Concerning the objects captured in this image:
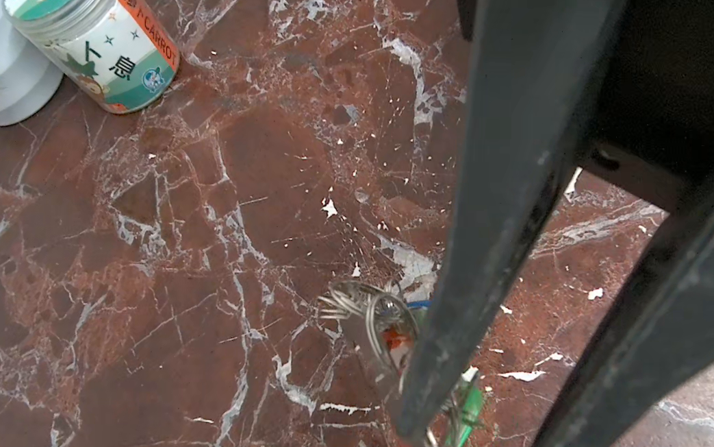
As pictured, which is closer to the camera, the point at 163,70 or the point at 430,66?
the point at 430,66

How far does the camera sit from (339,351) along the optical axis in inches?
10.78

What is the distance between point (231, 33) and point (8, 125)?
22.2cm

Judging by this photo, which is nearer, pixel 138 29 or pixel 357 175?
pixel 357 175

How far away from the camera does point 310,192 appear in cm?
33.5

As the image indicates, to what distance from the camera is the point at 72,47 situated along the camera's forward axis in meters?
0.375

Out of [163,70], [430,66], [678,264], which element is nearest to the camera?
[678,264]

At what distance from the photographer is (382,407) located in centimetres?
25.0

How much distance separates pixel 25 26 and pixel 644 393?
0.430 m

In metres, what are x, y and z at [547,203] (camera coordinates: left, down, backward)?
(-0.038, -0.003, -0.088)

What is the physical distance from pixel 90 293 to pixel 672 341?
0.374 metres

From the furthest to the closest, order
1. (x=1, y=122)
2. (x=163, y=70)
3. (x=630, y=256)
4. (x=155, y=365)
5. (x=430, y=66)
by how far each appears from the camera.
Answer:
1. (x=1, y=122)
2. (x=163, y=70)
3. (x=430, y=66)
4. (x=155, y=365)
5. (x=630, y=256)

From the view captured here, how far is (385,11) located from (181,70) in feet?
0.600

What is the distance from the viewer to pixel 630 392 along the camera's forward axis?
0.212 ft

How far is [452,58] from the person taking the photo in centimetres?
35.3

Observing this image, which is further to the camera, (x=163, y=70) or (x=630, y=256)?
(x=163, y=70)

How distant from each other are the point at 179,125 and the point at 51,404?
21.4 cm

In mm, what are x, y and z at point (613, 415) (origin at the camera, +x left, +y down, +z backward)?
(-40, 28, -66)

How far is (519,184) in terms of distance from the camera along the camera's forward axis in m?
0.072

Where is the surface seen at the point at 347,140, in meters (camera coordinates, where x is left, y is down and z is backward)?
(0.005, -0.054, -0.346)

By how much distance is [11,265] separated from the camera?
38.5 centimetres

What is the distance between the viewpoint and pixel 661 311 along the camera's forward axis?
0.062 m

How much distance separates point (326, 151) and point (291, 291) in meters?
0.102
